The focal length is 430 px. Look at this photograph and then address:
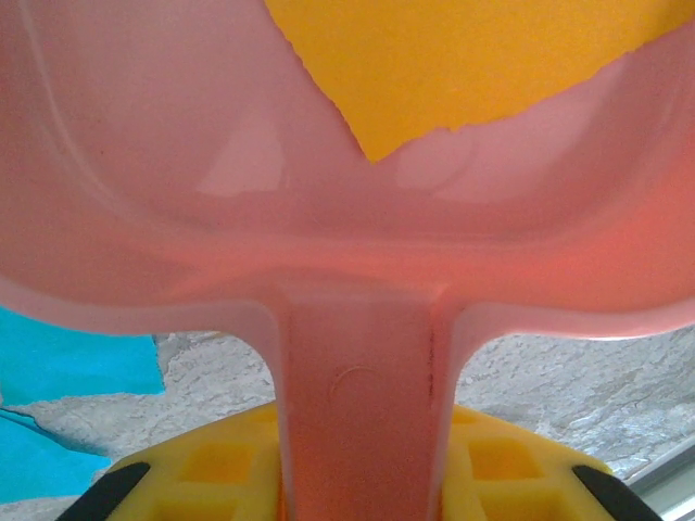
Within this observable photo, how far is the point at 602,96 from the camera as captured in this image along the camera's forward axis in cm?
8.6

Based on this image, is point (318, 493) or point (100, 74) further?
point (100, 74)

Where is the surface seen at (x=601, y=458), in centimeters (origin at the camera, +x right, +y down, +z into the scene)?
(10.3, 8.2, 17.4)

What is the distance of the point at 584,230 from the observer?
0.277 feet

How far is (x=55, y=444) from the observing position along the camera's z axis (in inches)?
6.00

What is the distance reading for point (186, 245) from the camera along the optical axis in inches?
3.37

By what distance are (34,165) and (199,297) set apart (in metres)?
0.044

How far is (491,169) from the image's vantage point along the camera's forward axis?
9.1 cm

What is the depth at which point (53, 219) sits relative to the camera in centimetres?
7.4

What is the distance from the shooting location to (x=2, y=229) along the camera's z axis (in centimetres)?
6.4

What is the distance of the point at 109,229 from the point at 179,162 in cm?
1.9

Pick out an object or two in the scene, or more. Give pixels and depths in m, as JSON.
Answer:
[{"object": "pink dustpan", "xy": [163, 163], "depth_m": 0.088}]

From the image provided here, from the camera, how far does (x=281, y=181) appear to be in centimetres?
9.0

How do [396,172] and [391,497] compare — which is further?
[396,172]

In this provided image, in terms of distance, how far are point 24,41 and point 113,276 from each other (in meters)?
0.049

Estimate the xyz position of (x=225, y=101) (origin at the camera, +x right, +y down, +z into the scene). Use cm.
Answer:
(-2.6, -3.2, 8.6)

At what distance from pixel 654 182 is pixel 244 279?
0.255 feet
